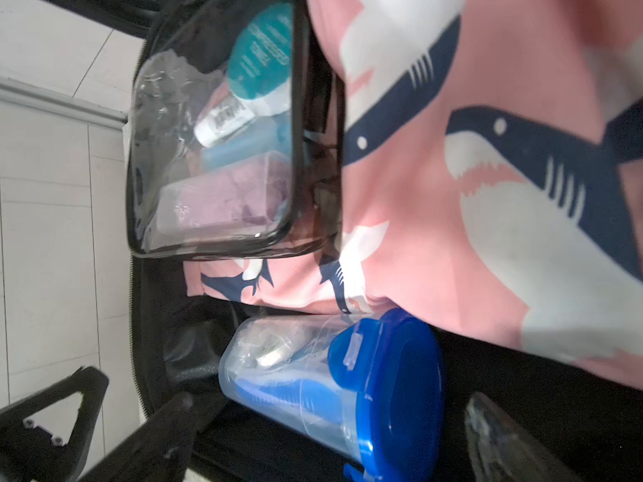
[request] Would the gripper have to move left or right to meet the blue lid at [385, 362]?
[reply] right
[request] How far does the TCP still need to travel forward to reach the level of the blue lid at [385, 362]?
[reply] roughly 31 millimeters
